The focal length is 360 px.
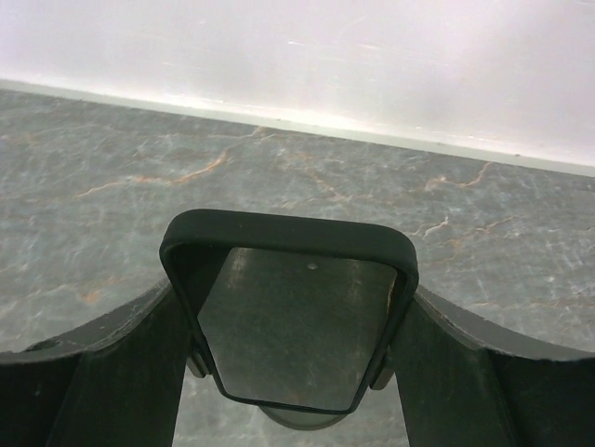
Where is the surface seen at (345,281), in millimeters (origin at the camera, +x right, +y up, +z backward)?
(14, -16, -104)

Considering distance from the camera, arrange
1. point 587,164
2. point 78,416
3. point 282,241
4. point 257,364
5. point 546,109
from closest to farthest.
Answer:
point 78,416 → point 282,241 → point 257,364 → point 546,109 → point 587,164

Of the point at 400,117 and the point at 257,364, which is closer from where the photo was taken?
the point at 257,364

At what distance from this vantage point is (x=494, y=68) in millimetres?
408

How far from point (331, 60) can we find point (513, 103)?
0.751 feet

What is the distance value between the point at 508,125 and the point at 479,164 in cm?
6.2

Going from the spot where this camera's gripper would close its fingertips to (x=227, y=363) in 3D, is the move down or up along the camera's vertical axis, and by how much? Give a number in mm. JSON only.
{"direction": "down", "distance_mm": 36}

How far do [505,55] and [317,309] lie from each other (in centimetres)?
41.5

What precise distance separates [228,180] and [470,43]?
310 mm

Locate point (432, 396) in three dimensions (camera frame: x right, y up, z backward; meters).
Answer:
(0.035, -0.044, -0.093)

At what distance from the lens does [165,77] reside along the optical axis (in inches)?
19.29

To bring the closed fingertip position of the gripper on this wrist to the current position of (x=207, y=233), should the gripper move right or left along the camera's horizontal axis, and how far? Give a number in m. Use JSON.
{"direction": "left", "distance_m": 0.021}

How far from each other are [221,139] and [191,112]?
70mm

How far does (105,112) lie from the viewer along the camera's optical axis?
492 millimetres

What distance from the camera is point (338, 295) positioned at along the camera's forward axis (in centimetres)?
10.9

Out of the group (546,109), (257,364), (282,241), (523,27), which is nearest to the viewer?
(282,241)

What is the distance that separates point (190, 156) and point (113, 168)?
3.63 inches

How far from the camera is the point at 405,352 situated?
114 millimetres

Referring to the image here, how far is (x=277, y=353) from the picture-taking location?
0.138 metres

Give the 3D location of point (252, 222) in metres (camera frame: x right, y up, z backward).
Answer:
(-0.012, 0.001, -0.097)

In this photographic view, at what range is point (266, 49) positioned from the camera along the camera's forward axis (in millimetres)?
435

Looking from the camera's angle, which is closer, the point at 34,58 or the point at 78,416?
the point at 78,416

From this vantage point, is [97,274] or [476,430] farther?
[97,274]

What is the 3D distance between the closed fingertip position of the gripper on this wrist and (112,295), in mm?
280

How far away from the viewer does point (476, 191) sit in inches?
17.55

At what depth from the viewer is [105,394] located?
72mm

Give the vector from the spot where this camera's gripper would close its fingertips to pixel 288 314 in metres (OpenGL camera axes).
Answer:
(0.000, -0.009, 0.030)
